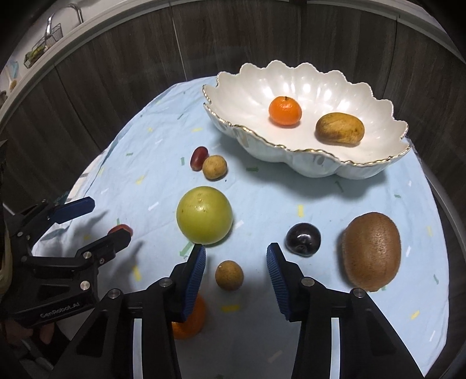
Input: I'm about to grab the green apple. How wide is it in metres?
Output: Around 0.044 m
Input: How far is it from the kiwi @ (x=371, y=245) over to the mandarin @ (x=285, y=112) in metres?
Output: Around 0.189 m
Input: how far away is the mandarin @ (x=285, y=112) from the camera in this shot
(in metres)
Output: Around 0.210 m
